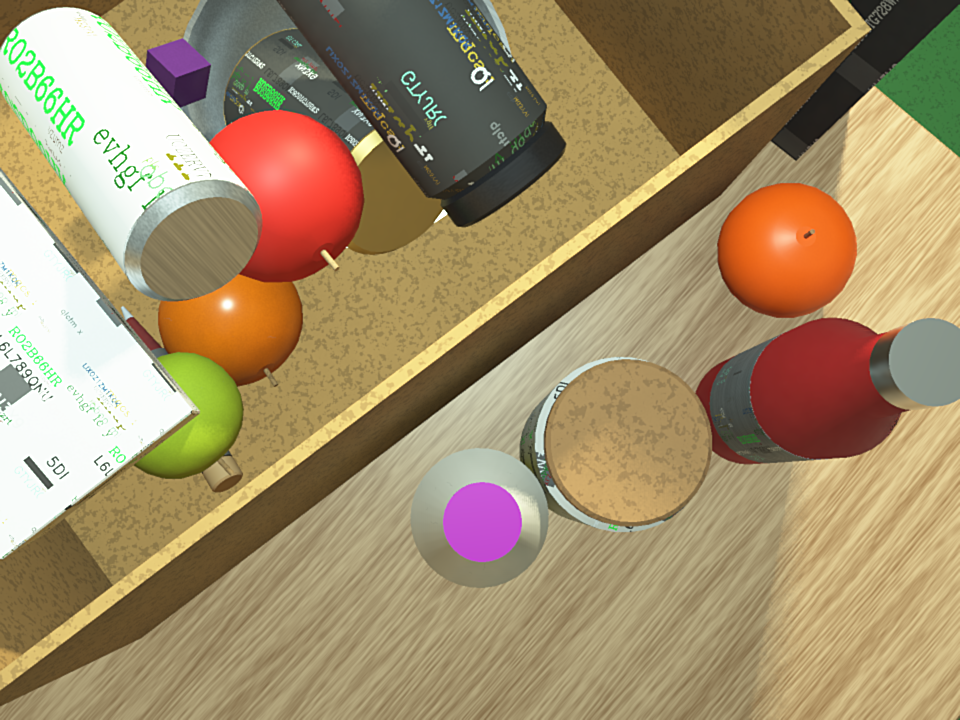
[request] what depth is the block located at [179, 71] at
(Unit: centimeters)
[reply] 51.3 cm.
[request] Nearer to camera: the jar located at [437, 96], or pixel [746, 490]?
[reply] The jar located at [437, 96].
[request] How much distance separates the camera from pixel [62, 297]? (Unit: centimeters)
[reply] 38.4 cm.
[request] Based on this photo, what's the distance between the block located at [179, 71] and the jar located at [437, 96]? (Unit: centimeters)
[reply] 16.2 cm.
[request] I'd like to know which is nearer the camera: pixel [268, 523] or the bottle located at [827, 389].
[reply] The bottle located at [827, 389].
